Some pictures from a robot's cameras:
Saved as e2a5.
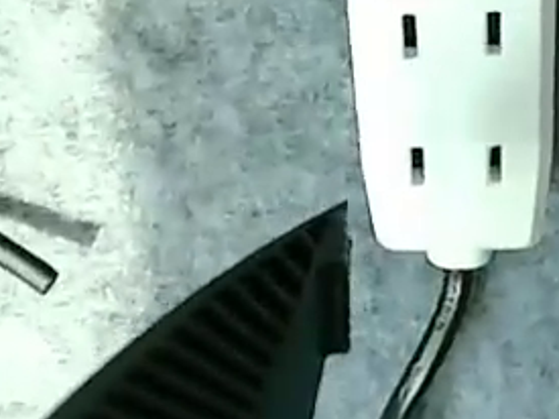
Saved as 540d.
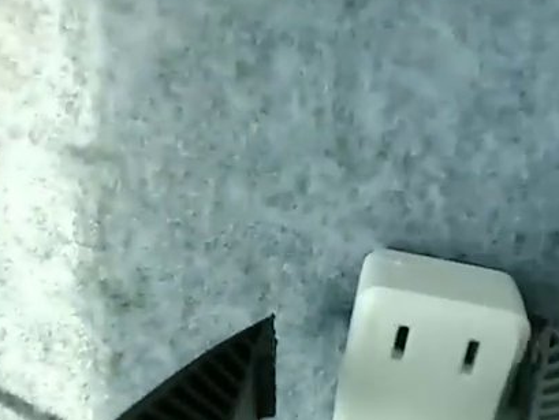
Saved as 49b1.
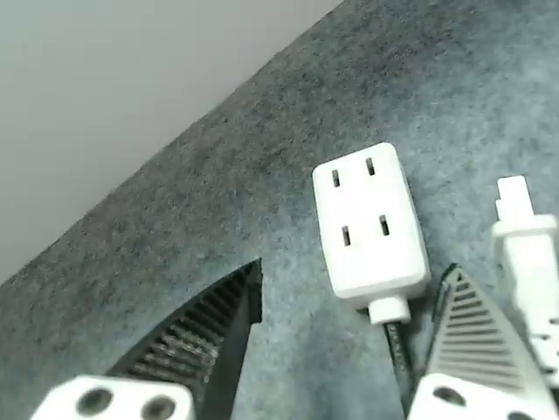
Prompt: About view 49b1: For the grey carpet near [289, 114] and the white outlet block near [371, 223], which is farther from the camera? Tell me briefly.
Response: It would be the grey carpet.

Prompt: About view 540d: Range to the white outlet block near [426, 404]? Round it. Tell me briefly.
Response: 0.11 meters.

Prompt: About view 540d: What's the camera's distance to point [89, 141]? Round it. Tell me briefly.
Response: Close to 0.13 meters.

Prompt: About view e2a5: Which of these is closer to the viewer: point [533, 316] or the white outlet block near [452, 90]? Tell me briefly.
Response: The white outlet block near [452, 90].

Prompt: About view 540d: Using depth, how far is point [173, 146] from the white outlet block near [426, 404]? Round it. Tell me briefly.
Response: I'd say 0.07 meters.

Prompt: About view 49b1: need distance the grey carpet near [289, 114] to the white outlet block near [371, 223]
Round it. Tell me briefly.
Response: It's about 0.09 meters.

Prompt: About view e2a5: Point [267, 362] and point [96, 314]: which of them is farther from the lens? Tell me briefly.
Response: Probably point [96, 314].

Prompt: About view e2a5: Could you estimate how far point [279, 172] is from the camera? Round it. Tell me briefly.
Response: 0.16 meters, roughly.

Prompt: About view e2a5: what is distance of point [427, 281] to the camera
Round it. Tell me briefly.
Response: I'd say 0.17 meters.

